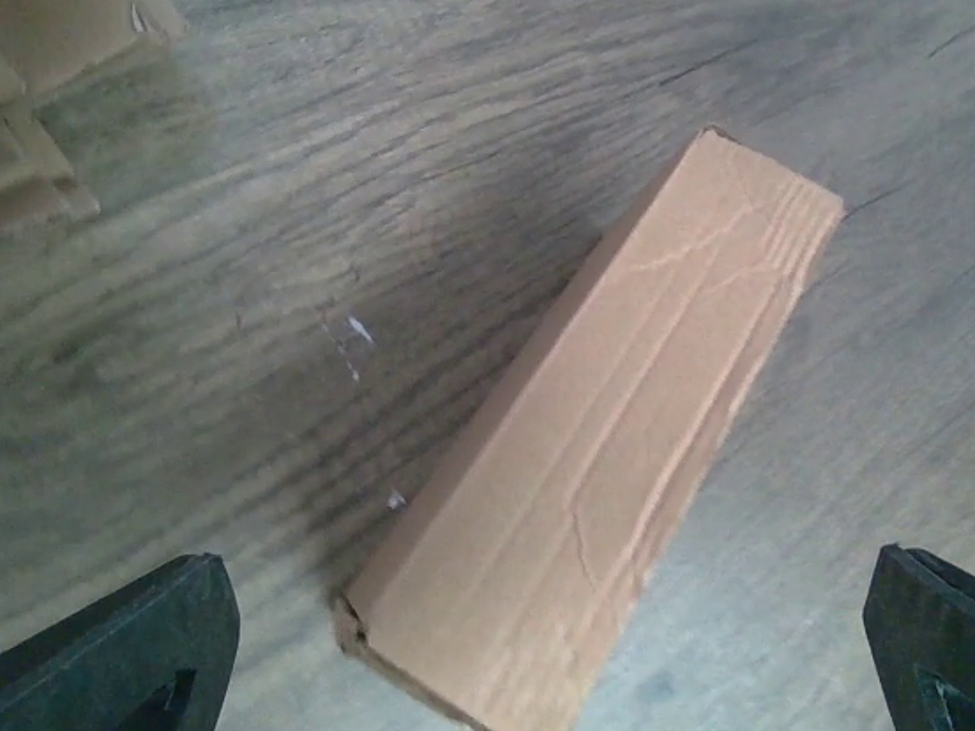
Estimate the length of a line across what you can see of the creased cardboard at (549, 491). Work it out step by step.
Physical size: about 17.8 cm
Endpoints: (433, 704), (738, 145)
Size in the image = sqrt((738 - 433)^2 + (704 - 145)^2) = 637 px
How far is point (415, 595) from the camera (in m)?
0.154
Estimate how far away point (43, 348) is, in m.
0.222
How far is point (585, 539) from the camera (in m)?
0.166
